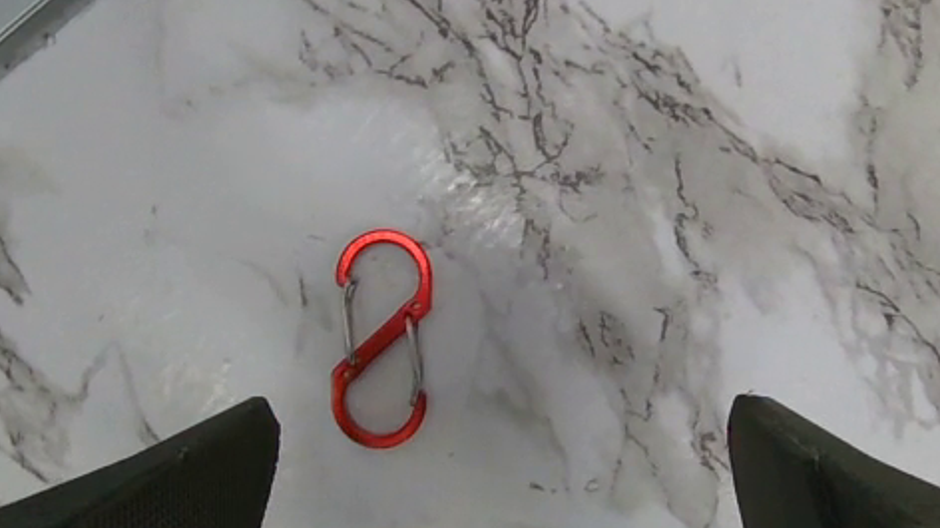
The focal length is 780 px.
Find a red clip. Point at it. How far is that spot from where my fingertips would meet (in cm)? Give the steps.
Where the fingertips would meet: at (503, 414), depth ≈ 14.9 cm
Red clip: at (403, 325), depth ≈ 18.6 cm
Ahead = object depth - fingertip depth = 18.6 - 14.9 = 3.7 cm
Right of the fingertips ≈ -2.6 cm
Down from the fingertips ≈ -1.6 cm
Total distance = sqrt(ahead^2 + right^2 + down^2) = sqrt(3.7^2 + (-2.6)^2 + (-1.6)^2) = 4.8 cm
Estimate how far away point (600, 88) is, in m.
0.188
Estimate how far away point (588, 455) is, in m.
0.192
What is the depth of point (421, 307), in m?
0.187
